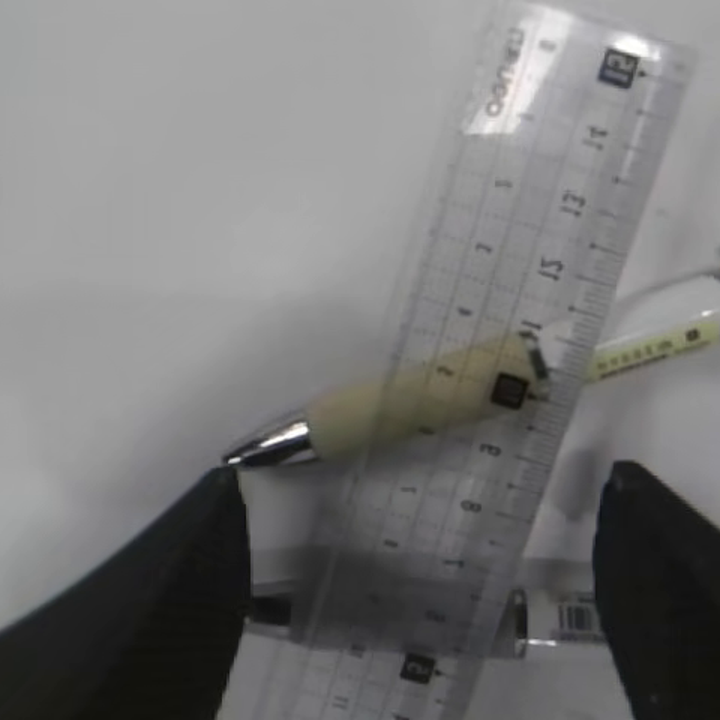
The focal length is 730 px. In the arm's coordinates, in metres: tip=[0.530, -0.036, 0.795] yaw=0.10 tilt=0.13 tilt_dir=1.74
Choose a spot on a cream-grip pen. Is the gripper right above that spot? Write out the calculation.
Cream-grip pen: pixel (537, 375)
Going straight down, the gripper lands at: (417, 486)
Offset right in the image ~ 0.018 m
Offset up in the image ~ 0.020 m
Image right, in the arm's axes = (cos(yaw), sin(yaw)) = (cos(0.10), sin(0.10)) = (0.995, 0.100)
Image up, in the arm's axes = (-sin(yaw), cos(yaw)) = (-0.100, 0.995)
Move = offset right * image right + offset up * image up = 0.018 * (0.995, 0.100) + 0.020 * (-0.100, 0.995) = (0.016, 0.022) m
Goal = tip + move = (0.530, -0.036) + (0.016, 0.022) = (0.546, -0.014) m
Distance to move = sqrt(0.016**2 + 0.022**2) = 0.027 m
Lined up (within 0.02 m)? 0.027 >= 0.02, so no
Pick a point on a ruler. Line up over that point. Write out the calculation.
Ruler: pixel (519, 345)
Going straight down, the gripper lands at: (417, 486)
Offset right in the image ~ 0.016 m
Offset up in the image ~ 0.026 m
Image right, in the arm's axes = (cos(yaw), sin(yaw)) = (cos(0.10), sin(0.10)) = (0.995, 0.100)
Image up, in the arm's axes = (-sin(yaw), cos(yaw)) = (-0.100, 0.995)
Move = offset right * image right + offset up * image up = 0.016 * (0.995, 0.100) + 0.026 * (-0.100, 0.995) = (0.013, 0.027) m
Goal = tip + move = (0.530, -0.036) + (0.013, 0.027) = (0.543, -0.009) m
Distance to move = sqrt(0.013**2 + 0.027**2) = 0.030 m
Lined up to begin with (within 0.02 m)? 0.030 >= 0.02, so no
